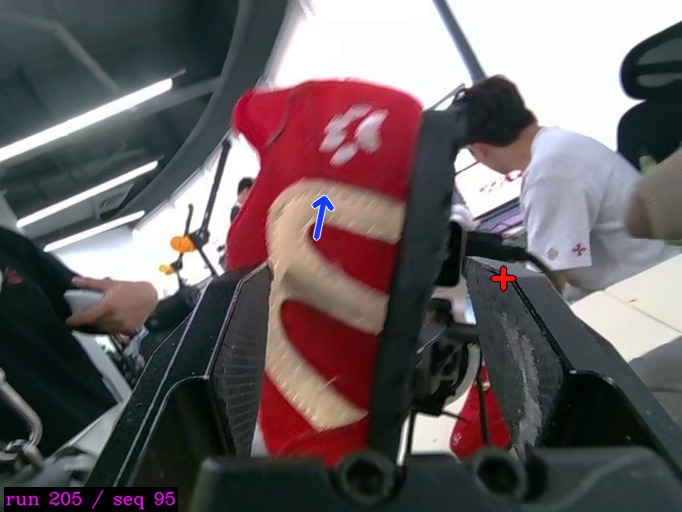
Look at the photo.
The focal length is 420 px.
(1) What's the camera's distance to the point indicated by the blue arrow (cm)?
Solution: 12.0 centimeters
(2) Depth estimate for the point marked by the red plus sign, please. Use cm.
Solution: 8.5 centimeters
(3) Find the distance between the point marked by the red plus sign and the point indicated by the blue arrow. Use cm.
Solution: 5.6 centimeters
